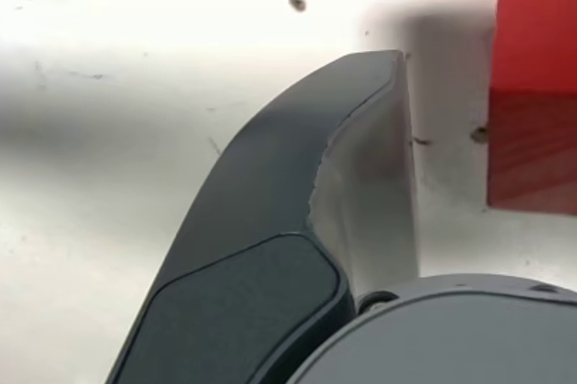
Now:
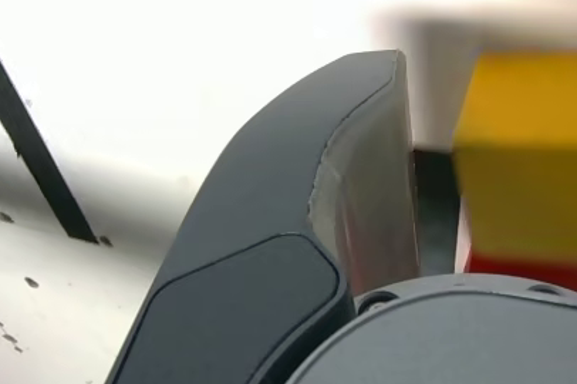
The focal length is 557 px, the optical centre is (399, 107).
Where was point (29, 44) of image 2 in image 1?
out of view
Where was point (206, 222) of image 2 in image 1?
on the gripper
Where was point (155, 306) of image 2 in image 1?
on the gripper
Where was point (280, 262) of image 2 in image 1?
on the gripper
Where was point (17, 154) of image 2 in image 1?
out of view
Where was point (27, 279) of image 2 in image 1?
out of view
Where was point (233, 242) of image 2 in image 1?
on the gripper
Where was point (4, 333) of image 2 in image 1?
out of view
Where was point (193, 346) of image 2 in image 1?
on the gripper
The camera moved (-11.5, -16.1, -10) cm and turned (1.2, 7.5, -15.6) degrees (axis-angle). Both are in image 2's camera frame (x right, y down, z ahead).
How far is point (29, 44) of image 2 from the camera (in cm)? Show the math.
In image 1: out of view, so can't triangulate
Estimated depth ≈ 21.2 cm
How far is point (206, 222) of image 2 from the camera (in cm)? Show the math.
In image 1: it moves with the camera, so can't triangulate
Estimated depth ≈ 7.8 cm
